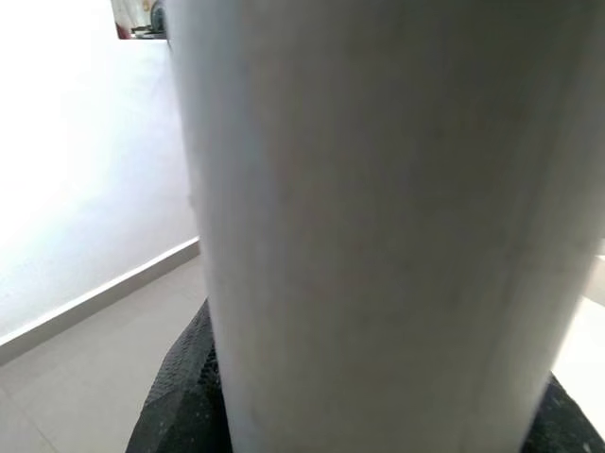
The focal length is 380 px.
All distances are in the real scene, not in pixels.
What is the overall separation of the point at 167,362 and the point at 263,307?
0.025 metres

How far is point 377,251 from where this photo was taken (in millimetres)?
57

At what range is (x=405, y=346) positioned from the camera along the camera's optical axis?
0.059 meters

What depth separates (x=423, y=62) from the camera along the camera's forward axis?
0.053 metres

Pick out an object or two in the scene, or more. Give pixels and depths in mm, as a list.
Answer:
- leg (378, 236): 56 mm

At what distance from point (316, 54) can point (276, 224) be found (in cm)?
2.5

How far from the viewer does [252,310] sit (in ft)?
0.206

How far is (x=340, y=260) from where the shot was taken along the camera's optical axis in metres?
0.058

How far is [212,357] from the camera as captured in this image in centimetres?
6.8

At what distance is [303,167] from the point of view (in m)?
0.056

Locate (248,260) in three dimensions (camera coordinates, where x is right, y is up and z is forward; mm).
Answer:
(-9, -6, 62)

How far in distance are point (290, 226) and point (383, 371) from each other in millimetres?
27

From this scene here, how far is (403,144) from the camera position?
54 mm

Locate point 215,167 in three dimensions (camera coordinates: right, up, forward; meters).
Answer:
(-0.014, 0.009, 0.061)

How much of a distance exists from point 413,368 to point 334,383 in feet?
0.042
